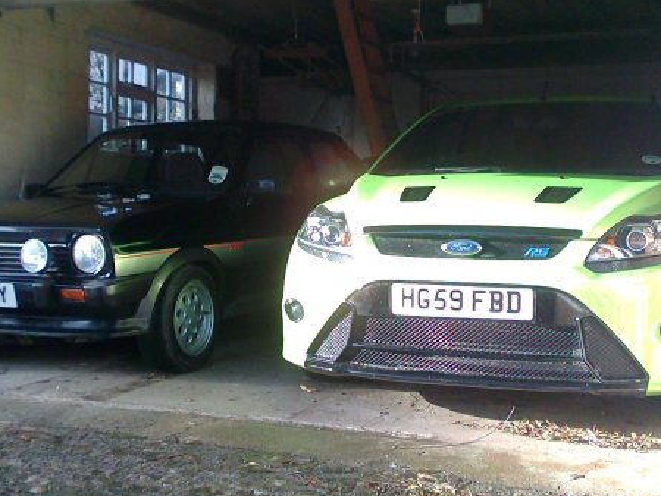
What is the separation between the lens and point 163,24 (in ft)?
30.4

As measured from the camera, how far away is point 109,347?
21.2 feet

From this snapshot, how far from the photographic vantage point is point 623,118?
5076 millimetres

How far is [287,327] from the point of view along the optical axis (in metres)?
4.31

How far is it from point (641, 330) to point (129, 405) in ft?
8.36

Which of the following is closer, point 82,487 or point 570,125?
point 82,487

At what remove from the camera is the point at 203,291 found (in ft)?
18.9

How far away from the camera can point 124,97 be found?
8.79 metres

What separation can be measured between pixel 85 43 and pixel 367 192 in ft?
15.1

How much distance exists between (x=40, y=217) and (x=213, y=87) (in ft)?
16.9

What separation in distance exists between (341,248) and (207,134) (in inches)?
102

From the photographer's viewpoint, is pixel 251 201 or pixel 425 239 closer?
pixel 425 239

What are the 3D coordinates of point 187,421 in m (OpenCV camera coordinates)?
(-0.68, 0.83, 4.38)

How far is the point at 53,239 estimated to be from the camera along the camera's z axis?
5178mm

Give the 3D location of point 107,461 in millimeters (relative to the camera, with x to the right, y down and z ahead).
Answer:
(-917, 880, 3800)

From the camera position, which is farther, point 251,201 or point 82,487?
point 251,201

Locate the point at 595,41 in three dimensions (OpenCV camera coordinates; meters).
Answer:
(3.09, -2.41, 10.64)

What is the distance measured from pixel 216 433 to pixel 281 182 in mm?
2758

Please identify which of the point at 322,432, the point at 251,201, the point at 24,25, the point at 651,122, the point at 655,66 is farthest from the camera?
the point at 655,66

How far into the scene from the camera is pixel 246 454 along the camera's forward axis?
152 inches

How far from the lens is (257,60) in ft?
35.9

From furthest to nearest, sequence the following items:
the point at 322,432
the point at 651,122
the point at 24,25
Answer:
1. the point at 24,25
2. the point at 651,122
3. the point at 322,432

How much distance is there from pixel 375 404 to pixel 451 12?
5.20 metres
